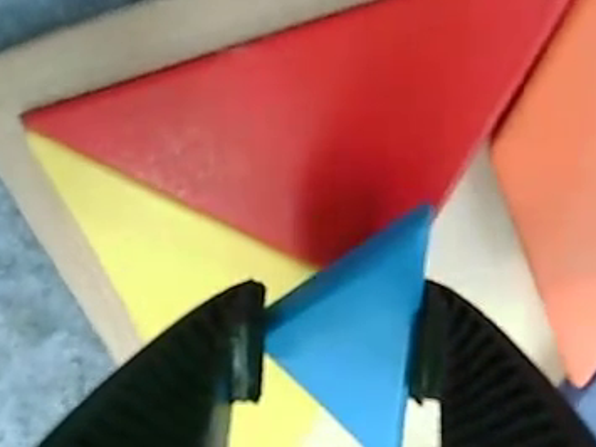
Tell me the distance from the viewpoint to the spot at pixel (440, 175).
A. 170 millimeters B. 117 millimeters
B.
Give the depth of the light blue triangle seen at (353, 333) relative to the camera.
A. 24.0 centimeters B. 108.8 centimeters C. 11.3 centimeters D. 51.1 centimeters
C.
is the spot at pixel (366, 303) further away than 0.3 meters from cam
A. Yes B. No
B.
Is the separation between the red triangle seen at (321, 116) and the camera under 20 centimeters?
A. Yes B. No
A.
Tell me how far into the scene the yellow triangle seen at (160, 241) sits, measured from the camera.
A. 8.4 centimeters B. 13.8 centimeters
B.
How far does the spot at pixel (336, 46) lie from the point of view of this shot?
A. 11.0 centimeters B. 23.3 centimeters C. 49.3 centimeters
A.
